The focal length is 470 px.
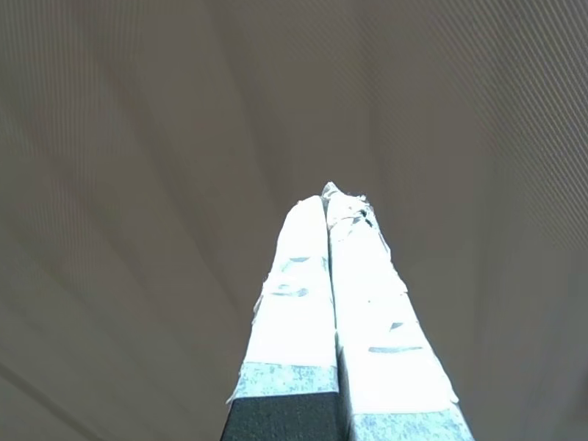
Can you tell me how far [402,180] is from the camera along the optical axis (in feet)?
0.697

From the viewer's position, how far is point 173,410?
398mm

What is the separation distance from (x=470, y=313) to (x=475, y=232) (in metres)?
0.070

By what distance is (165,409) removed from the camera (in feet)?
1.305

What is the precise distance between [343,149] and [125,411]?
0.323m

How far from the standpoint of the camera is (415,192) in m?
0.217

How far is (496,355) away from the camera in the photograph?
12.38 inches

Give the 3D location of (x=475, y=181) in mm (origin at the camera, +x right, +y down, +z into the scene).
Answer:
(82, -17, 215)

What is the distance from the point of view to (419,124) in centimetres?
20.0

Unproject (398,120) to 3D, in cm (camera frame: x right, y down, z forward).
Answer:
(4.4, -4.2, 20.0)

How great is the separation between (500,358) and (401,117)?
0.202 m

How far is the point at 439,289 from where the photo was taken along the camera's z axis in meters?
0.266

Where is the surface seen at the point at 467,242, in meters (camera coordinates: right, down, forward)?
(0.087, 0.011, 0.237)

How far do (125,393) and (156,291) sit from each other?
0.479 feet

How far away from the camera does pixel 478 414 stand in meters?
0.391

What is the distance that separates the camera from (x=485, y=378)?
13.42 inches

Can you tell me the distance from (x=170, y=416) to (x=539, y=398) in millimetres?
303
